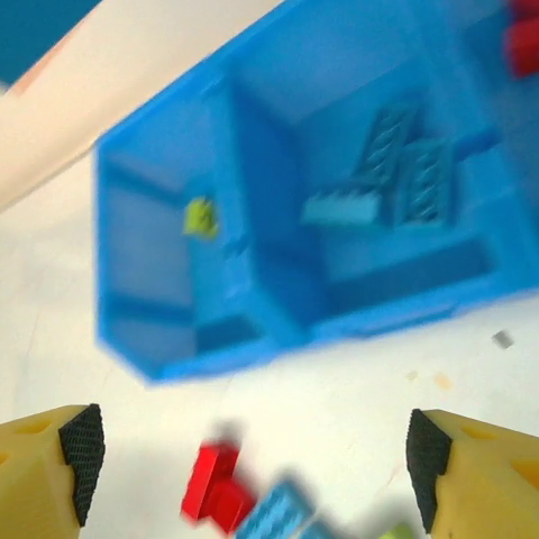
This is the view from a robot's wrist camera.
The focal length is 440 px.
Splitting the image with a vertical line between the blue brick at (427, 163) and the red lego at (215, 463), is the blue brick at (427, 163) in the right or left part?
right
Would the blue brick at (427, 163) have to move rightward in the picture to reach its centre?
no
